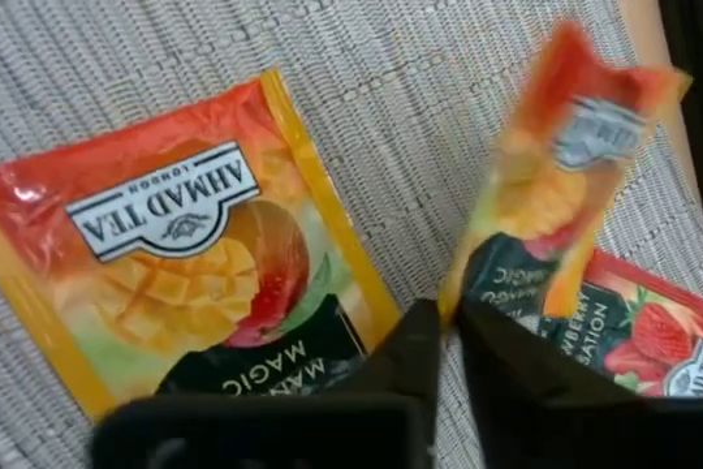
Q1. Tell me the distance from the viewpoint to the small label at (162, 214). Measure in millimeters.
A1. 87

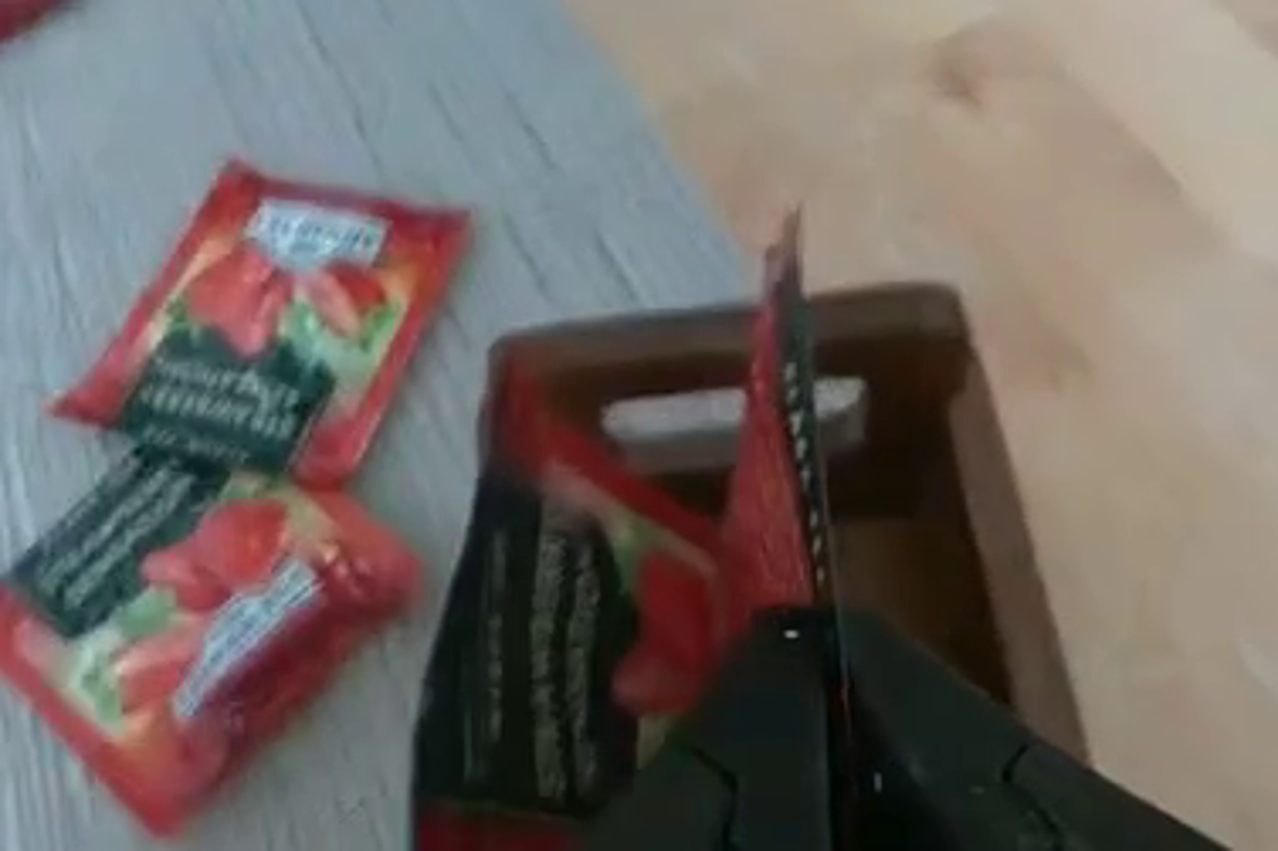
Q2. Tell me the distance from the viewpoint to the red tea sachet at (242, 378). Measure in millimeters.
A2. 226

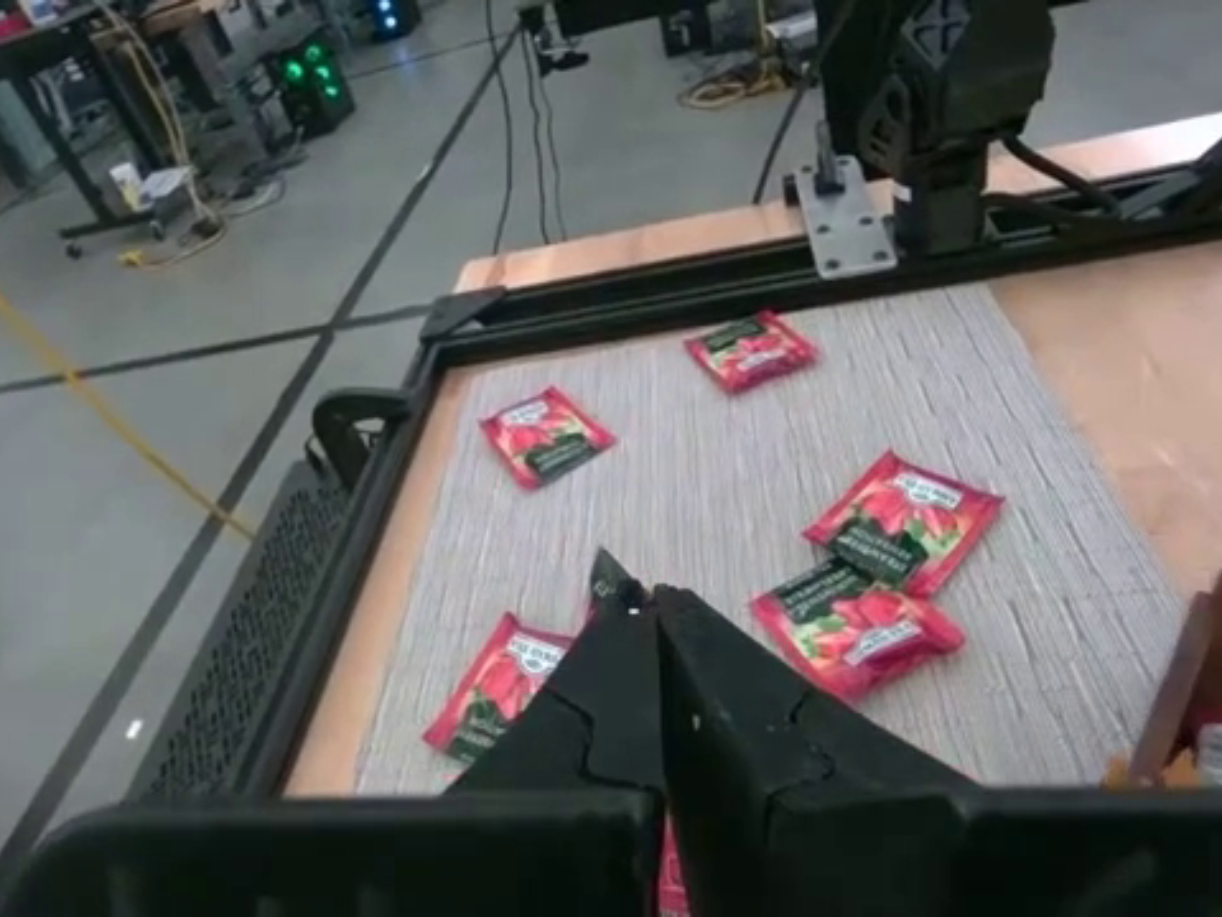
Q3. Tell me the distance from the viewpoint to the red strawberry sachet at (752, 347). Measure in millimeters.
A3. 536

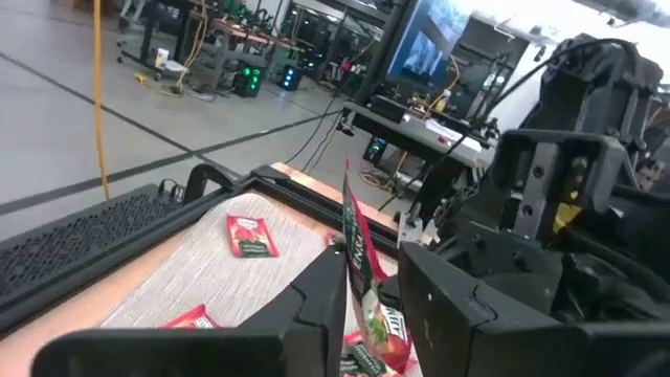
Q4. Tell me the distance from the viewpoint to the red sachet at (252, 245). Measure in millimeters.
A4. 454

